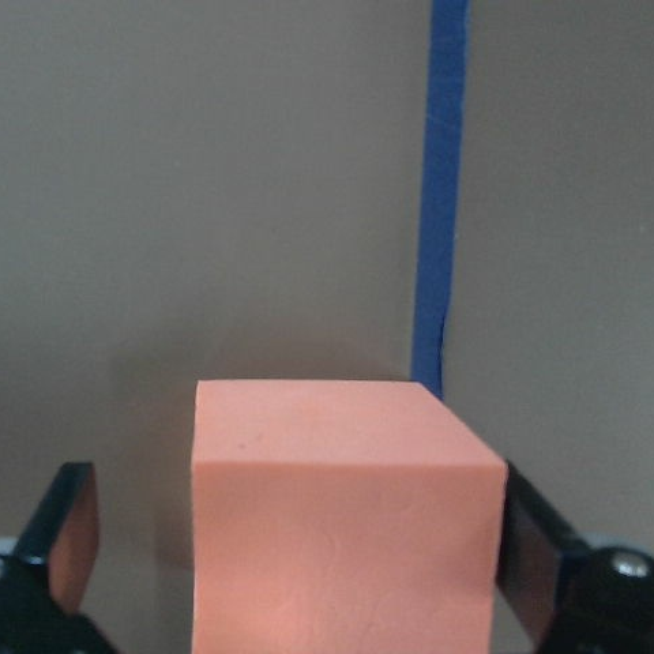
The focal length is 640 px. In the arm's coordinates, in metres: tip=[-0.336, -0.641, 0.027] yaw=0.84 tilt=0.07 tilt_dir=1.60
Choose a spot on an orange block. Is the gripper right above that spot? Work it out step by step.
Orange block: at (349, 500)
Spot straight below the gripper: (283, 479)
Offset right in the image ≈ 0.010 m
Offset up in the image ≈ 0.010 m (measured parallel to the ground, though from here the point appears below the landing spot)
Image right, in the arm's axes = (cos(yaw), sin(yaw)) = (cos(0.84), sin(0.84)) = (0.667, 0.745)
Image up, in the arm's axes = (-sin(yaw), cos(yaw)) = (-0.745, 0.667)
Move = offset right * image right + offset up * image up = 0.010 * (0.667, 0.745) + 0.010 * (-0.745, 0.667) = (-0.001, 0.014) m
Goal = tip + move = (-0.336, -0.641) + (-0.001, 0.014) = (-0.337, -0.627) m
Distance to move = sqrt((-0.001)^2 + 0.014^2) = 0.014 m
Lined up (within 0.02 m)? 0.014 < 0.02, so yes
